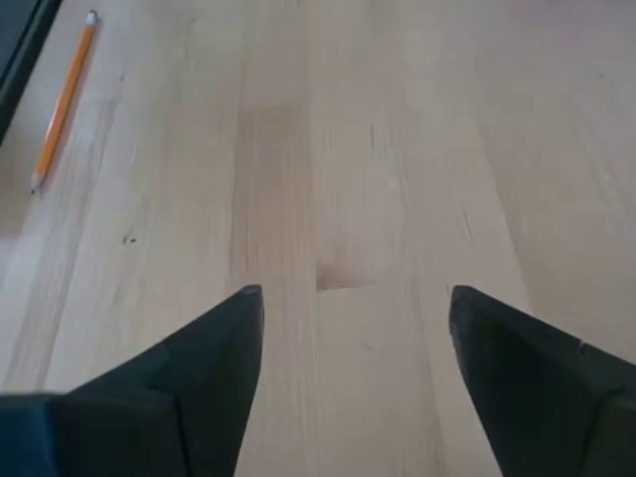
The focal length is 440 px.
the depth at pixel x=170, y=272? approximately 23.5 centimetres
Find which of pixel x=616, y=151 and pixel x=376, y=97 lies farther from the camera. pixel x=376, y=97
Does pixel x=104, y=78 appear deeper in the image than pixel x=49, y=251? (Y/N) Y
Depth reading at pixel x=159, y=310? approximately 22.5 centimetres
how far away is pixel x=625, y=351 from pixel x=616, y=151 approximately 10.2 centimetres
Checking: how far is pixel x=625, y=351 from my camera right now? approximately 17.1 centimetres
